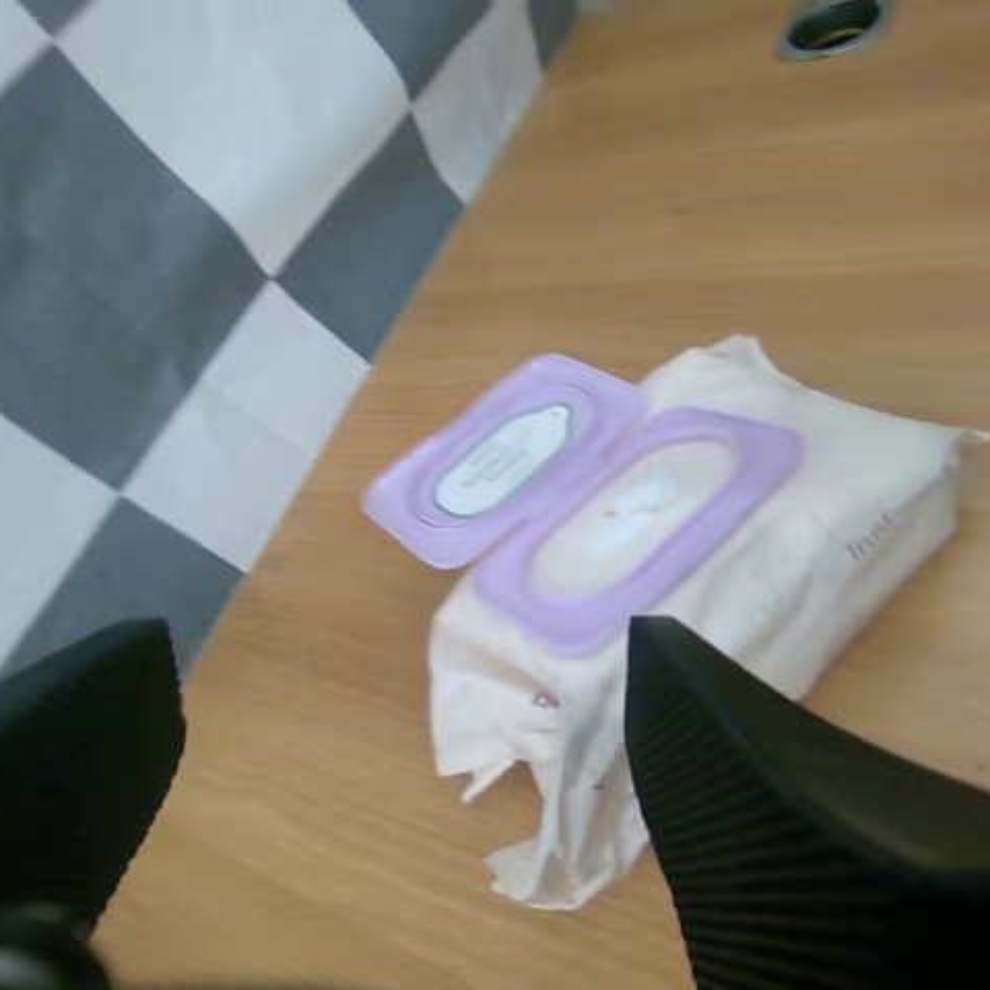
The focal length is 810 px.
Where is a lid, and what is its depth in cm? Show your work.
Position in the image: (514, 454)
Edges: (400, 542), (611, 377)
Span in pixels = sqrt((611 - 400)**2 + (542 - 377)**2) = 268 px
Actual span ~ 10.9 cm
Depth = focal length * actual span / span in pixels = 810 * 10.9 / 268 = 32.9 cm
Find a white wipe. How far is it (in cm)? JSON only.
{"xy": [863, 514], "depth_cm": 24.1}
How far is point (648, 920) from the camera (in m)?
0.265
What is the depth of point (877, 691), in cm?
27.6
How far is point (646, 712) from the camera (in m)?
0.107
